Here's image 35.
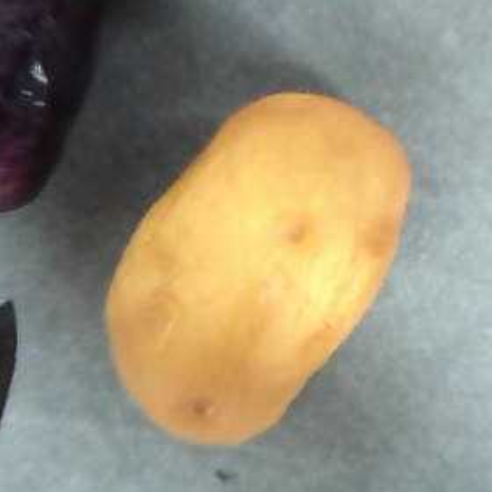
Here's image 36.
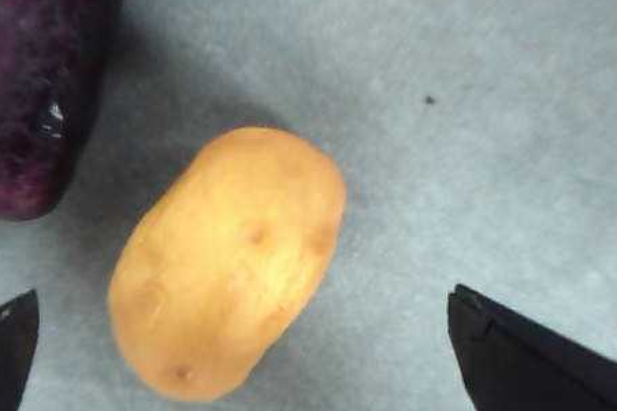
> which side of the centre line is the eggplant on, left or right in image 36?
Left.
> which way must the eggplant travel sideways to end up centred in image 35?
Right.
